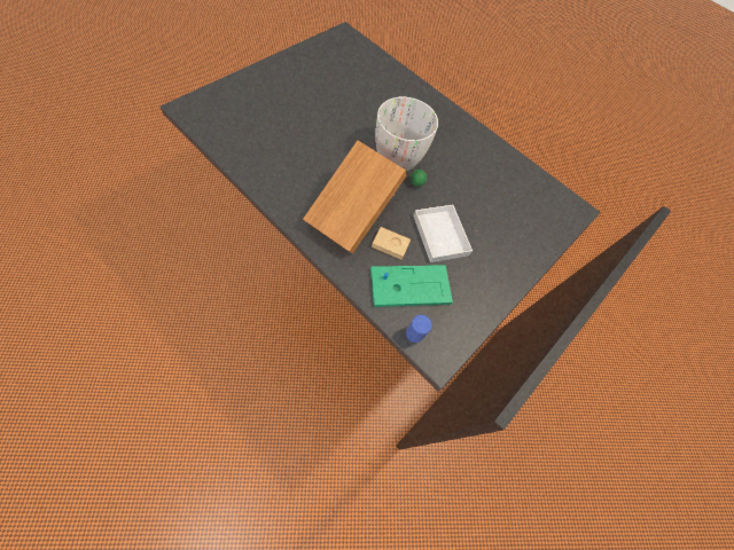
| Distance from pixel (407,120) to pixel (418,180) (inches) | 6.9 |
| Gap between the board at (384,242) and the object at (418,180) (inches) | 6.3 |
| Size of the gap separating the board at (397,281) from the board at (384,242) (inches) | 0.9 |
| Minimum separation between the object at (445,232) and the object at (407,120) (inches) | 5.0 |
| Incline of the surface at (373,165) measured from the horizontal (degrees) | 26 |
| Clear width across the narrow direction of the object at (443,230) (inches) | 3.8 |
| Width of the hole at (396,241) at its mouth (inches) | 1.0 |
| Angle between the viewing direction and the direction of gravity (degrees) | 27 |
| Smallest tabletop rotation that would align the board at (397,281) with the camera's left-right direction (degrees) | 5 |
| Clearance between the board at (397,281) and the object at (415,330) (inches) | 1.7 |
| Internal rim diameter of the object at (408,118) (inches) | 5.6 |
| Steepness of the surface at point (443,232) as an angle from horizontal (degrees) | 0 |
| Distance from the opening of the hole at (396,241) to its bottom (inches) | 0.3 |
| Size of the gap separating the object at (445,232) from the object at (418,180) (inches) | 3.0 |
